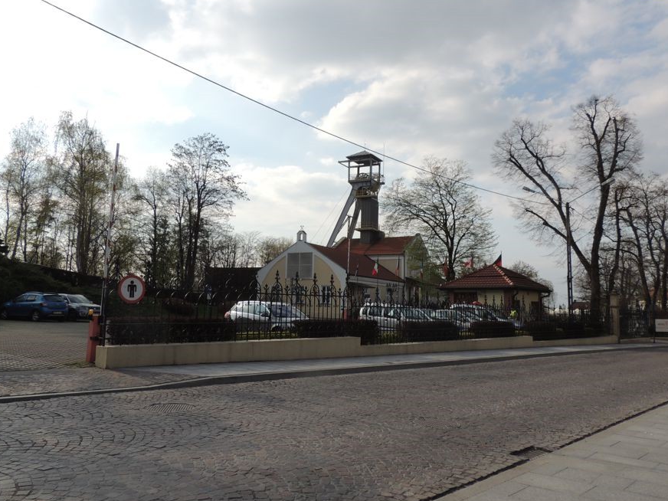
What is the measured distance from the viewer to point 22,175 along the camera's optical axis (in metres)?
45.1

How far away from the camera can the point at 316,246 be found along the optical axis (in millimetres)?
51908

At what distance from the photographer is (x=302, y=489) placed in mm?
4751

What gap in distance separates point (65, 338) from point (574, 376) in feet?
52.1

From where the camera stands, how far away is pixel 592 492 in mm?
4736

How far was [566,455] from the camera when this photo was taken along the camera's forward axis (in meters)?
6.13

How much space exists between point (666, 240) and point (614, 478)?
173 ft

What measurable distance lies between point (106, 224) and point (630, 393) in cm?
4051

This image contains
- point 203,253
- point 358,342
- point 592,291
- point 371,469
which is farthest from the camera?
point 203,253

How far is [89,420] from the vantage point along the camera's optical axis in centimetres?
728

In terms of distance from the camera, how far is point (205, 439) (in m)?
6.42

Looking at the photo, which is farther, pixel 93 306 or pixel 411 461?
pixel 93 306

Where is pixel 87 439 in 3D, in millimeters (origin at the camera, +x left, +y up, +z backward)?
(2752, -2112, -6272)

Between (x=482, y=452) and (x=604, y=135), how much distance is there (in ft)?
121

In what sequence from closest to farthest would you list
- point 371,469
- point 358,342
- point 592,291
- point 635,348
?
point 371,469 < point 358,342 < point 635,348 < point 592,291

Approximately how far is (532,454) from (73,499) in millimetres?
4707

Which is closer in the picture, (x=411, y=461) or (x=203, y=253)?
(x=411, y=461)

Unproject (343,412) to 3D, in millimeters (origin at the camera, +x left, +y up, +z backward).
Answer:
(-150, -2480, -8465)

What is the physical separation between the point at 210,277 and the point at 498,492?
157 ft

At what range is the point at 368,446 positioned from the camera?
6384 millimetres

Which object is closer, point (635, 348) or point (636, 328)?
point (635, 348)

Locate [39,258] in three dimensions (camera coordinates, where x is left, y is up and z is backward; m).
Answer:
(27.07, -0.73, -51.51)

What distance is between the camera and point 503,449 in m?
6.41
